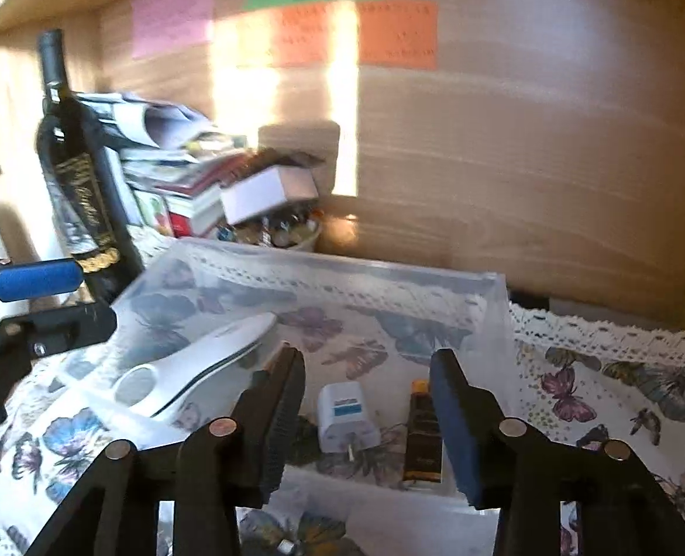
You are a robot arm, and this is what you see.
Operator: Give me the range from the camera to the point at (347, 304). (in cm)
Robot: The camera sees the point at (347, 304) at a depth of 31.8 centimeters.
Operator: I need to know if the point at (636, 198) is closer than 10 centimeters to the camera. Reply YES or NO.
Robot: NO
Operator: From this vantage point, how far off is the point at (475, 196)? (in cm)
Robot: Seen from the camera, the point at (475, 196) lies at a depth of 32.0 centimeters.
